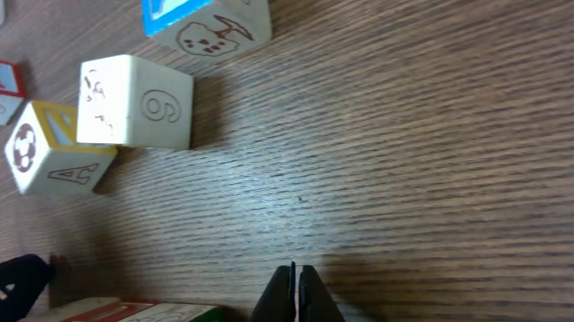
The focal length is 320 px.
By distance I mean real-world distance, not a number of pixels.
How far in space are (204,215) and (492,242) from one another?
0.317 feet

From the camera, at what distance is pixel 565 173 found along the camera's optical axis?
0.072 m

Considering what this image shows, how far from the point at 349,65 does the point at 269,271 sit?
74 mm

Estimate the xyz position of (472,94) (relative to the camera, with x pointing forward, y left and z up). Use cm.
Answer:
(8.2, -4.8, 1.7)

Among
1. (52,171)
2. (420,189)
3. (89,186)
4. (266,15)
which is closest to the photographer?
(420,189)

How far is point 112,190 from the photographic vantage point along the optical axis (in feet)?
0.516

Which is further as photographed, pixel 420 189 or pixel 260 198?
pixel 260 198

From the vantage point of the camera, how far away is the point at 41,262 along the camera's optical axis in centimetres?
17.7

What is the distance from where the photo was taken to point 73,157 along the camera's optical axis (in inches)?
5.51

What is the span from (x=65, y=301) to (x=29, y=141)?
0.093 metres

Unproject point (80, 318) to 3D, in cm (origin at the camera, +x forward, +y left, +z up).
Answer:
(12.6, 8.0, -6.1)

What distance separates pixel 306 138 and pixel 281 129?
11 mm

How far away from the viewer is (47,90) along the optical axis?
193 mm

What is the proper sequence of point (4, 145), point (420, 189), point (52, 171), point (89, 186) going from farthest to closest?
1. point (4, 145)
2. point (89, 186)
3. point (52, 171)
4. point (420, 189)

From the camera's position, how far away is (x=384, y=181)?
0.093 meters

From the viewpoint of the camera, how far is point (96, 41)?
0.169 m

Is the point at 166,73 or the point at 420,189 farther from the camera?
the point at 166,73

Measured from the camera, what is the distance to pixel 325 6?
0.342 feet

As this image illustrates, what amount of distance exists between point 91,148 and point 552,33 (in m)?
0.167

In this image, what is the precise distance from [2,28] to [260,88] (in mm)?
227

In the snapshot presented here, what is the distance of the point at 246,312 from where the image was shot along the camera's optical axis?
0.115 metres

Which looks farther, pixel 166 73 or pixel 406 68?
pixel 166 73

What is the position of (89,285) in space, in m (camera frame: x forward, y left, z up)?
(0.165, 0.100, -0.063)
